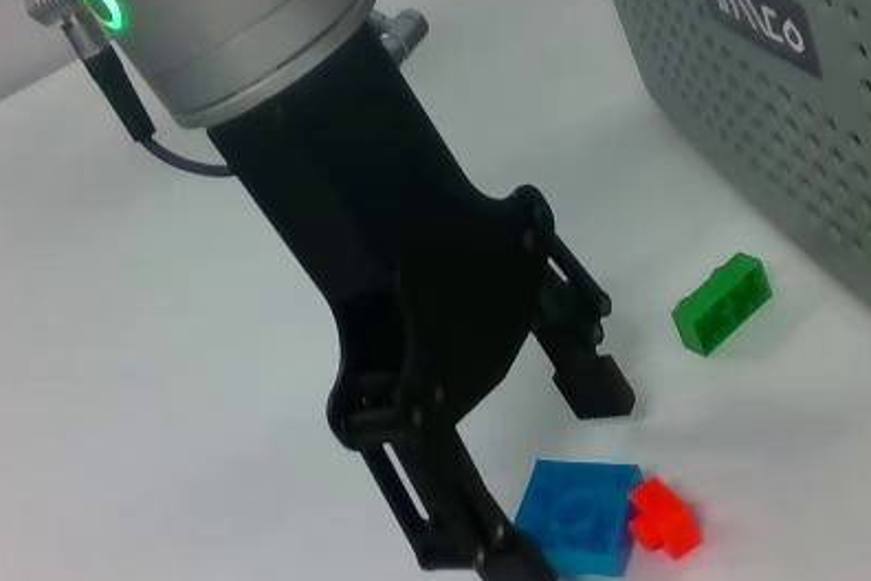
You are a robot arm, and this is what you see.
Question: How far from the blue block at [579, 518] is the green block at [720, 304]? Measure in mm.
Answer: 85 mm

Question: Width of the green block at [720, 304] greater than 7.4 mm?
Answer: yes

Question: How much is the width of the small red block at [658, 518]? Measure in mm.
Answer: 22 mm

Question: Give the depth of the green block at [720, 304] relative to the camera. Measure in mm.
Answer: 408 mm

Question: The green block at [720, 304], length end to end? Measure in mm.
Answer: 34 mm

